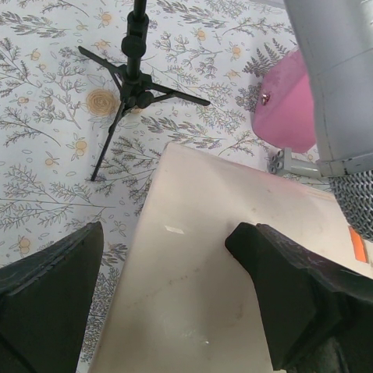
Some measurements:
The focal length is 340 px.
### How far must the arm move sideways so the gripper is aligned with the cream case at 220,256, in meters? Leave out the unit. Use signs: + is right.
+0.021

